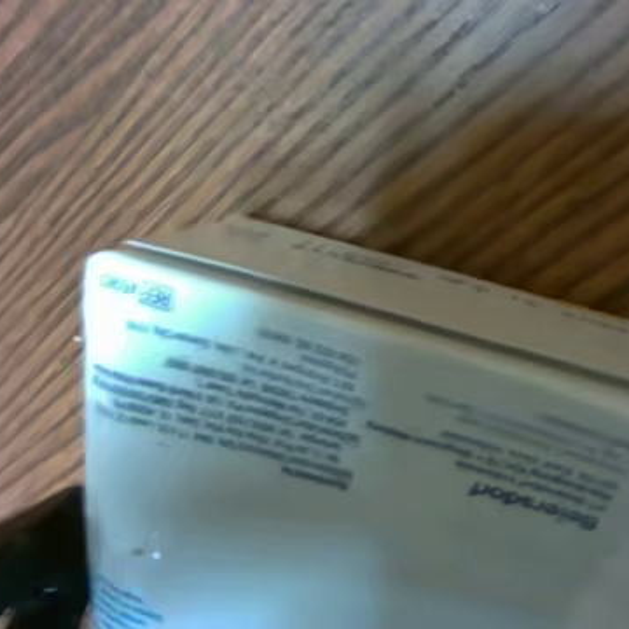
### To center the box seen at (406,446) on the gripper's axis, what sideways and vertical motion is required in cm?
Slide 0.5 cm to the right and 3.3 cm up.

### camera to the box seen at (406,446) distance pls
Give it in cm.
It's 6.1 cm away.

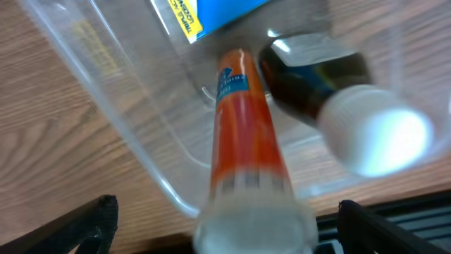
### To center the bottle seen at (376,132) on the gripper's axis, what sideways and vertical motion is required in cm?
Slide 4.6 cm to the right and 4.1 cm up.

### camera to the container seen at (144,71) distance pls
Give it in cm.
It's 18.2 cm away.

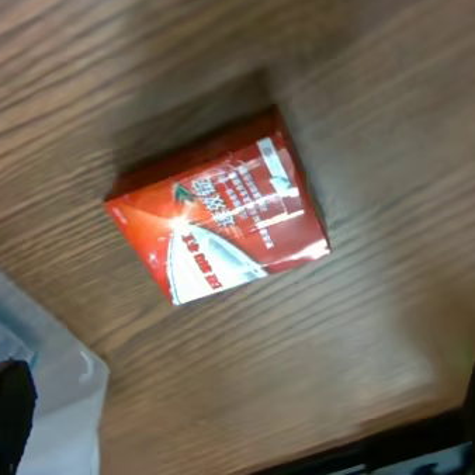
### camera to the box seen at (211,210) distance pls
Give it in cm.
It's 20.6 cm away.

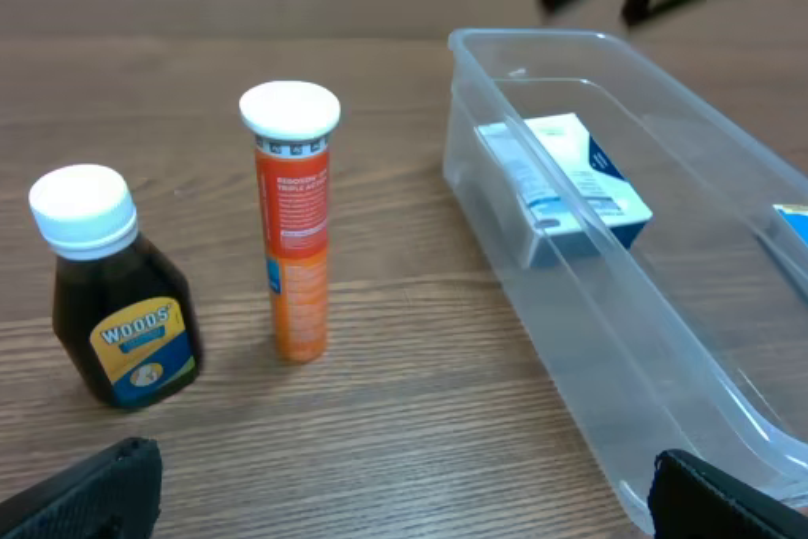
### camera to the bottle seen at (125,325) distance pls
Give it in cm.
It's 19.9 cm away.

